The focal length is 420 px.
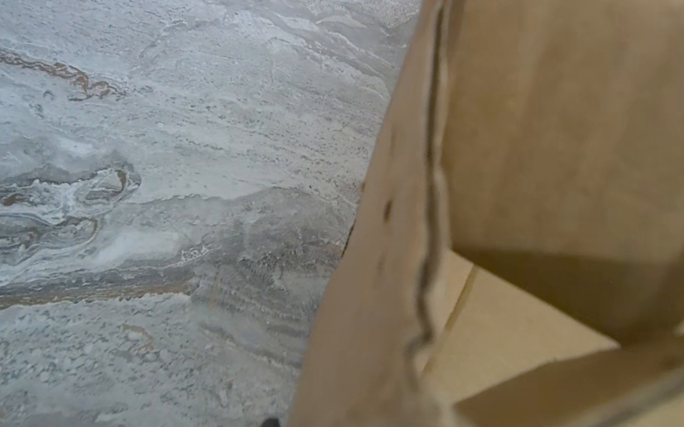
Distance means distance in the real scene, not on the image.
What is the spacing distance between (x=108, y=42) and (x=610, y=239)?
0.939 ft

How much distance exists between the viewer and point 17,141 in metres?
0.218

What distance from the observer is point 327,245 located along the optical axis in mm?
217

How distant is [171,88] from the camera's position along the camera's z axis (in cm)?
25.0

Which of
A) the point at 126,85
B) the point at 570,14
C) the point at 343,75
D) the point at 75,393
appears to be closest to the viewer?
the point at 570,14

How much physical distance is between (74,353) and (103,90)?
0.136m

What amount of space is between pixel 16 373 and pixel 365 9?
289mm

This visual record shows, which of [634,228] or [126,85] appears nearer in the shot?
[634,228]

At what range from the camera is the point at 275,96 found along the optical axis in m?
0.260

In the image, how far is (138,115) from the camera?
0.237 metres

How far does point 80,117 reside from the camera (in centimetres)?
23.1

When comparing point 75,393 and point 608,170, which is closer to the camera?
point 608,170

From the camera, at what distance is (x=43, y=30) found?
255mm

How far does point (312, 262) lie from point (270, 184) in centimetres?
4.8

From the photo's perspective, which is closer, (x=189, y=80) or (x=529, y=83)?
(x=529, y=83)

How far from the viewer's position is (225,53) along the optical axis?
0.271 m

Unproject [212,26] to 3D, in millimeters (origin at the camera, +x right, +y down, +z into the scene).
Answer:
(-85, -116, 280)

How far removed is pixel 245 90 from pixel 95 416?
17.2 centimetres

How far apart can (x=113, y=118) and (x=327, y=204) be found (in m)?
0.124

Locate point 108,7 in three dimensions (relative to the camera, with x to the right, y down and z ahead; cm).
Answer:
(-14.8, -12.3, 27.3)

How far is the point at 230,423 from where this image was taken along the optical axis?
0.173m

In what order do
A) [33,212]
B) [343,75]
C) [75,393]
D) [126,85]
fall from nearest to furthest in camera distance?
[75,393], [33,212], [126,85], [343,75]

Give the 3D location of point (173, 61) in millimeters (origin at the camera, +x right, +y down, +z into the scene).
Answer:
(-103, -87, 260)
